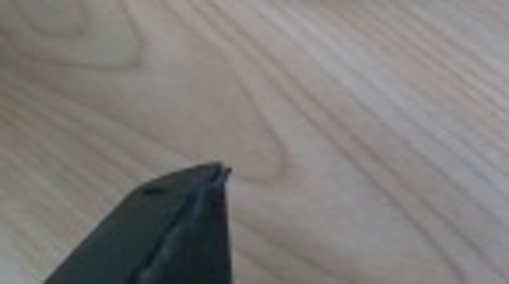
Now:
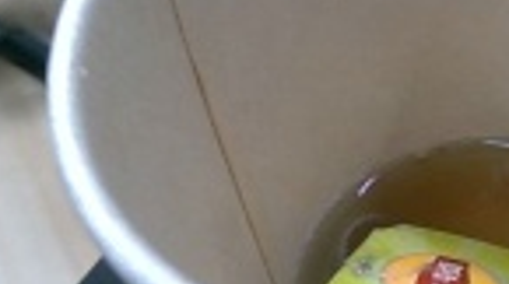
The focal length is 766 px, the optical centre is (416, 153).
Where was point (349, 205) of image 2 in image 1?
out of view
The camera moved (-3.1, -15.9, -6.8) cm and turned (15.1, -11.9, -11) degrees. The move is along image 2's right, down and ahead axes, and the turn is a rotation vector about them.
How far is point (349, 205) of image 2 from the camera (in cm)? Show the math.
Same point in image 1: out of view, so can't triangulate
Depth by eye ≈ 12.9 cm
